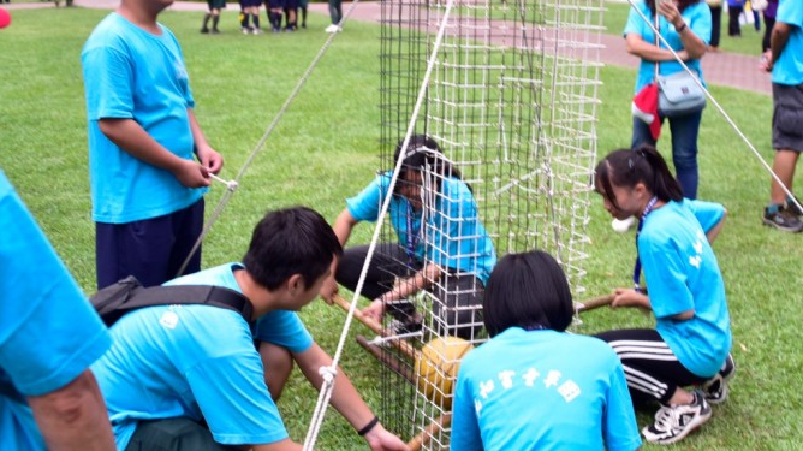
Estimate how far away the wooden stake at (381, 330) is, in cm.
406.2
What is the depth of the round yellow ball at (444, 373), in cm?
351.6
